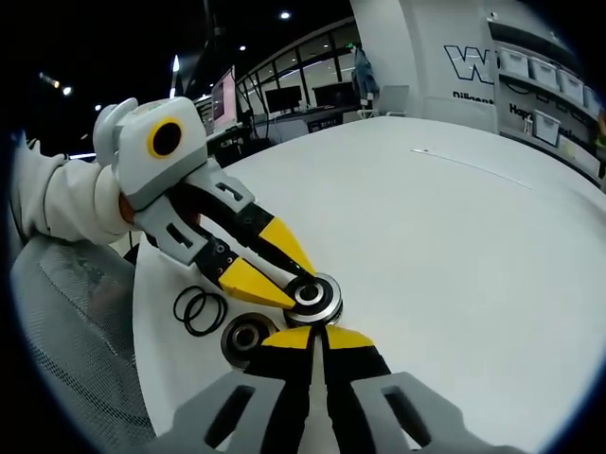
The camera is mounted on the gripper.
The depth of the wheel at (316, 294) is 128 mm.
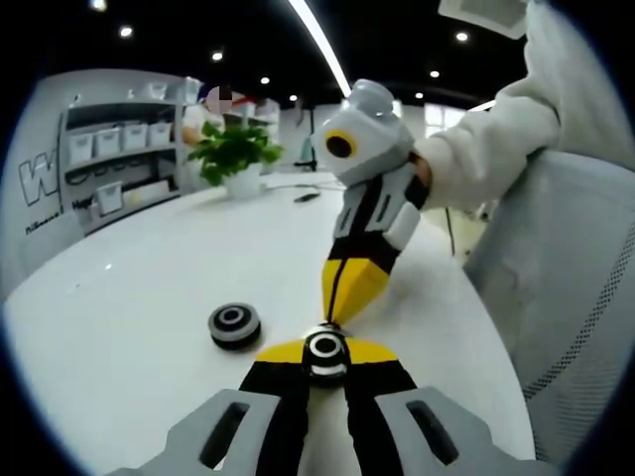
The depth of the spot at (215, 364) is 123 mm.
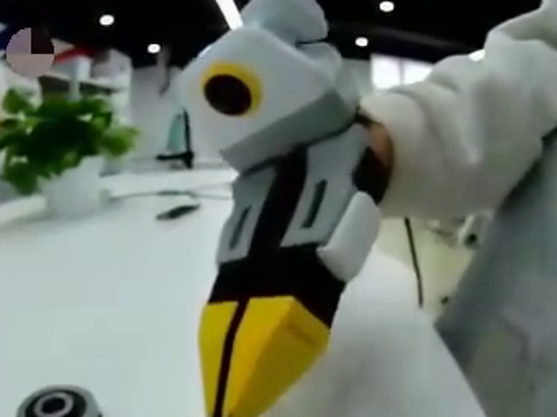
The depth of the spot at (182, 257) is 395 mm.
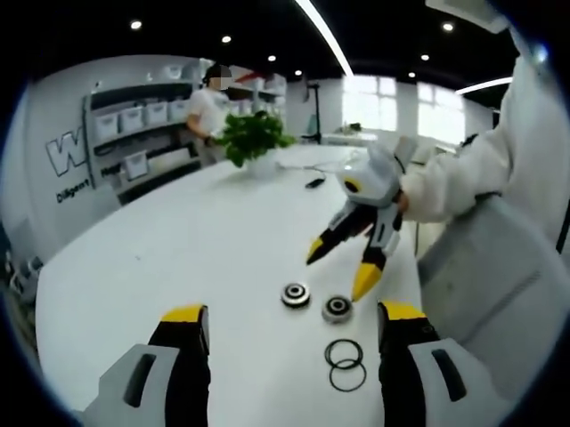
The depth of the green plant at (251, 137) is 725 mm.
